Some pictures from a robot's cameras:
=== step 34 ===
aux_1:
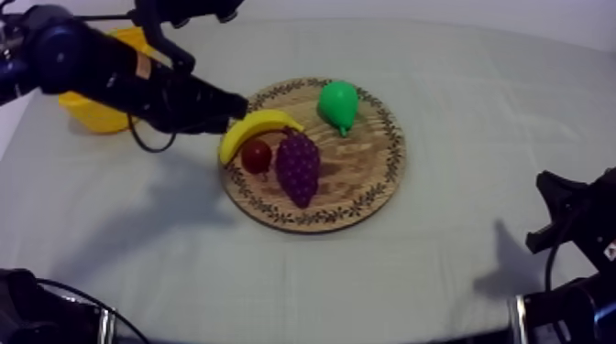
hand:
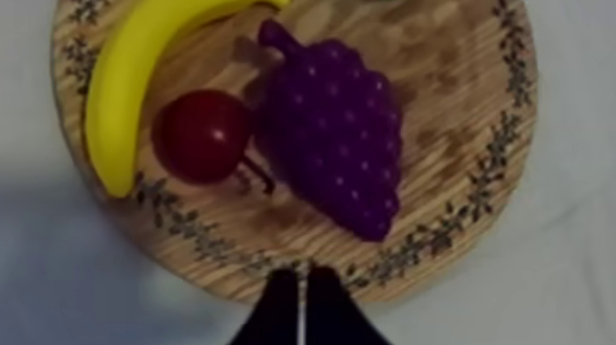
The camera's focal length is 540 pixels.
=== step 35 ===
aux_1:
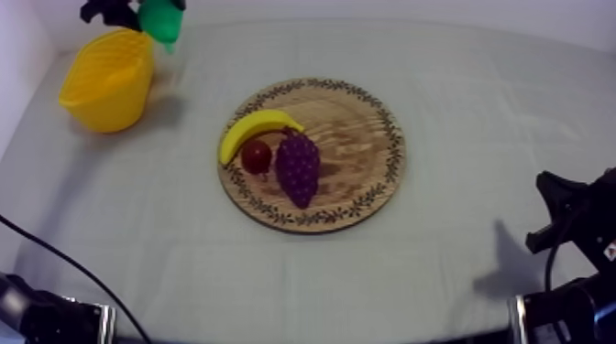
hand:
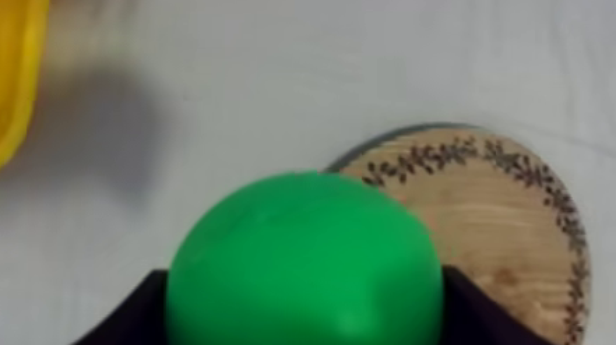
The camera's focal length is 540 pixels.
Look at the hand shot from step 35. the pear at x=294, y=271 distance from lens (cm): 11
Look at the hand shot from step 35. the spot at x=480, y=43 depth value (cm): 44
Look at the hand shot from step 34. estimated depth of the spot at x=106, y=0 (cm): 30
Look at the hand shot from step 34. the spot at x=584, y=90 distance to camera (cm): 41
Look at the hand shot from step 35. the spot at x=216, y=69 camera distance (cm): 38
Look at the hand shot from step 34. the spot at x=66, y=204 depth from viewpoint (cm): 30
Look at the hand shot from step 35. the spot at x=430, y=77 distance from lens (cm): 43
